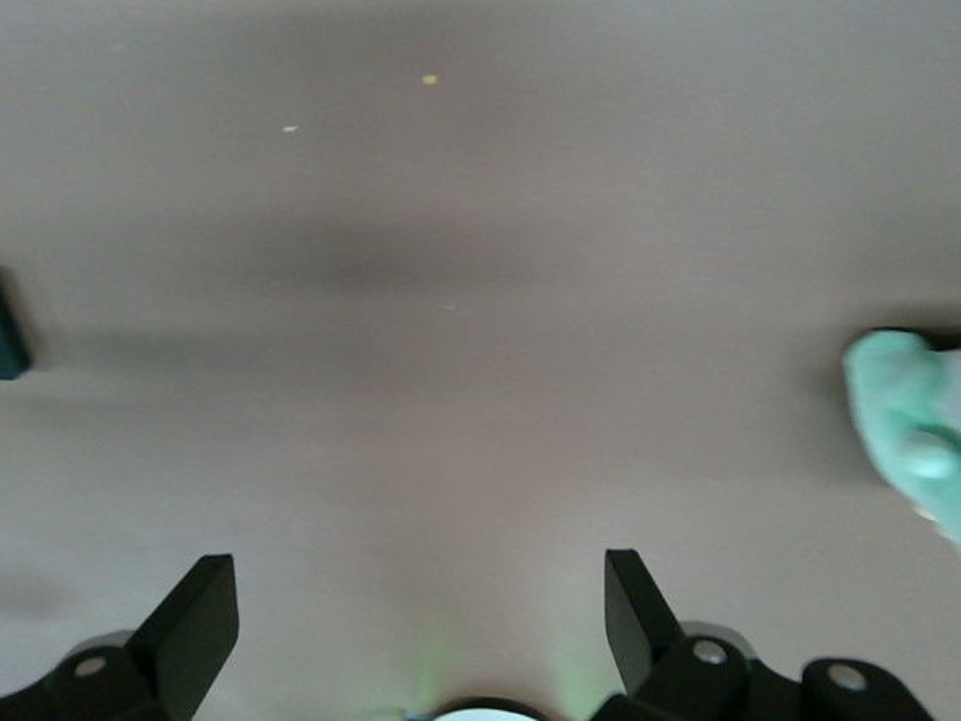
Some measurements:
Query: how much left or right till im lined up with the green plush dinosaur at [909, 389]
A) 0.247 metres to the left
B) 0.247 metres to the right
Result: B)
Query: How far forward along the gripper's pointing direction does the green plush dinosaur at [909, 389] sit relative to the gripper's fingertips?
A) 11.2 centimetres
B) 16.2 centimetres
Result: B)
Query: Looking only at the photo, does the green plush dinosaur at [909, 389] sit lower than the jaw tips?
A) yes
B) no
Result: B)
